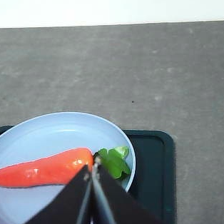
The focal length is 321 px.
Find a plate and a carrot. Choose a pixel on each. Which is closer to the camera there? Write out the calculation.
Plate: at (37, 134), depth ≈ 45.9 cm
Carrot: at (37, 169), depth ≈ 38.1 cm
Compare the depths: 38.1 < 45.9
Closer: carrot
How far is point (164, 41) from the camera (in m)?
0.666
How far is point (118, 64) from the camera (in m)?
0.619
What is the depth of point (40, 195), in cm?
38.8
